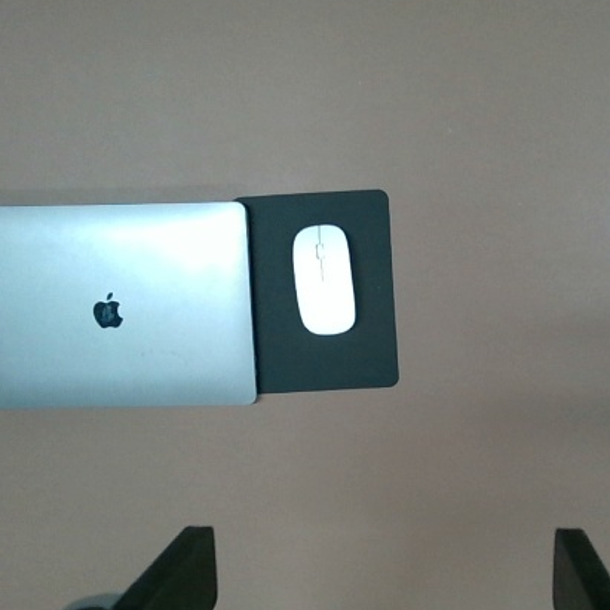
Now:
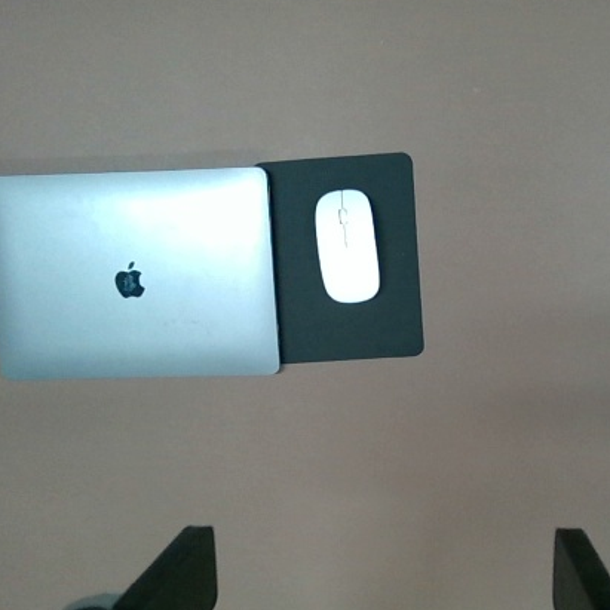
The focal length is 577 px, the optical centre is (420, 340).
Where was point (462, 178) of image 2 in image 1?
[437, 215]
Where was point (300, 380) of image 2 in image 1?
[277, 409]
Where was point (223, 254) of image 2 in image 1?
[201, 286]
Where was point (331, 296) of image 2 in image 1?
[308, 328]
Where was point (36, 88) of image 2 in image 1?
[17, 121]
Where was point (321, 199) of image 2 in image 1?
[298, 234]
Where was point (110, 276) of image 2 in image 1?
[88, 307]
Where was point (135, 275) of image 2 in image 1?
[114, 306]
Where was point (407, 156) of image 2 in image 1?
[383, 193]
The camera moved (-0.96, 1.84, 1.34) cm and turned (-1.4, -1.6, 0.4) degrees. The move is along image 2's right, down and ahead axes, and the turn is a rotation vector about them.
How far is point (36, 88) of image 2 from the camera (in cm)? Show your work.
In image 1: (17, 121)
Lens distortion: small
Corrected for the turn = (17, 121) rotated by (1.4, 1.6, -0.4) degrees = (35, 112)
Shift in y = 112 - 88 = 24 px
Pixels from centre = 112 - 340 = -228 px
Depth = (focal length · move down - pixels from centre · move ahead) / shift = (577 · 1.84 - (-228) · 1.34) / 24 = (1061.68 - (-305.52)) / 24 = 1367.2 / 24 = 57.0 cm
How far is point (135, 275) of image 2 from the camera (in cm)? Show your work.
In image 1: (114, 306)
Lens distortion: small
Corrected for the turn = (114, 306) rotated by (1.4, 1.6, -0.4) degrees = (134, 294)
Shift in y = 294 - 275 = 19 px
Pixels from centre = 294 - 340 = -46 px
Depth = (focal length · move down - pixels from centre · move ahead) / shift = (577 · 1.84 - (-46) · 1.34) / 19 = (1061.68 - (-61.64)) / 19 = 1123.32 / 19 = 59.1 cm
